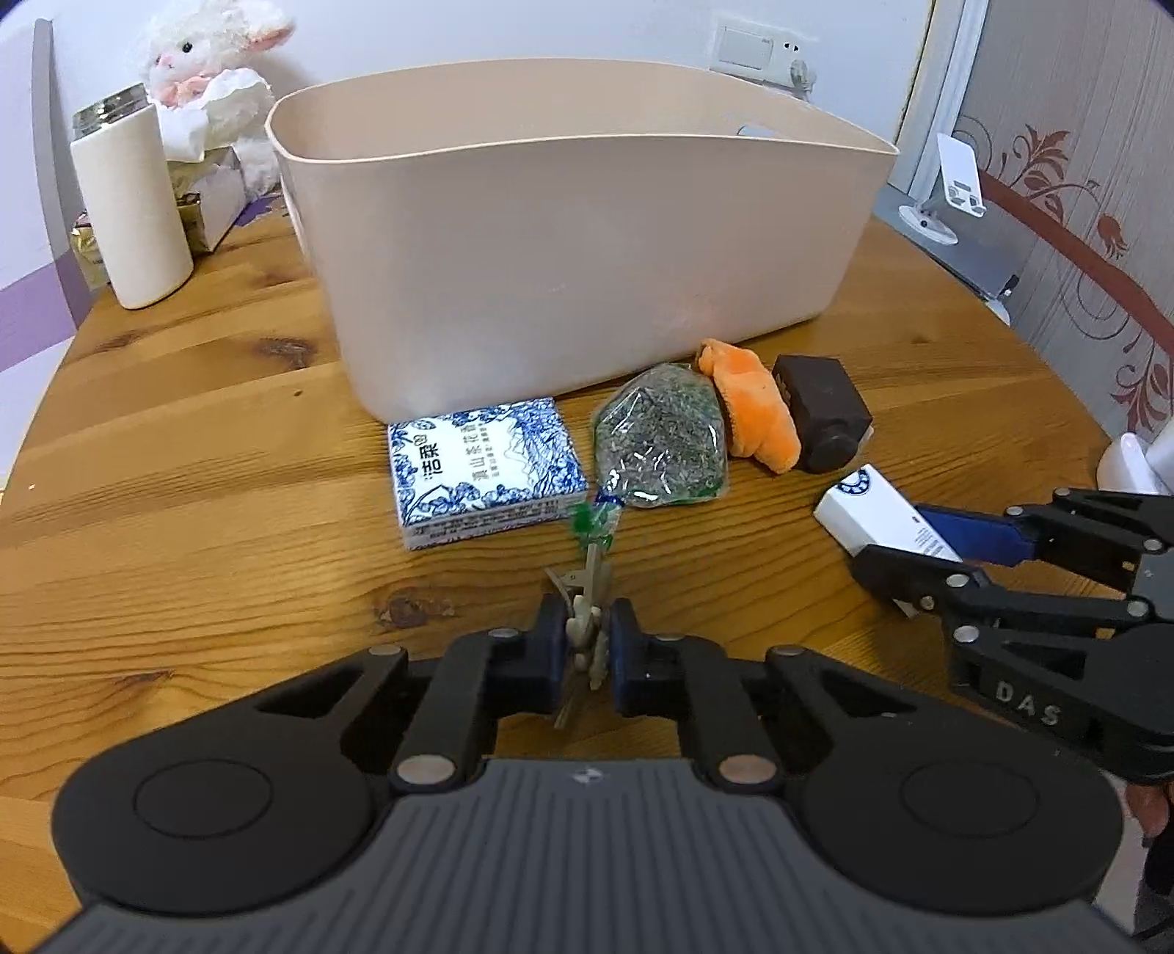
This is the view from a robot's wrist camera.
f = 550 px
Pick the farther one: the round wooden table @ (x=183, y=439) or the beige plastic bin.
1) the beige plastic bin 2) the round wooden table
2)
What depth does the camera see the blue-and-white tissue pack at?
1) 18 cm 2) 11 cm 3) 7 cm 4) 4 cm
1)
For my depth test, please say which of the tissue box @ (x=213, y=191) and the dark brown box @ (x=821, y=418) is the farther object.
1) the dark brown box 2) the tissue box
2)
Tell me how far it is between the blue-and-white tissue pack @ (x=483, y=470) and the orange plush @ (x=756, y=418).
1) 10 cm 2) 6 cm
1)
Find the true width of the blue-and-white tissue pack.
1) 3 cm 2) 6 cm
2)
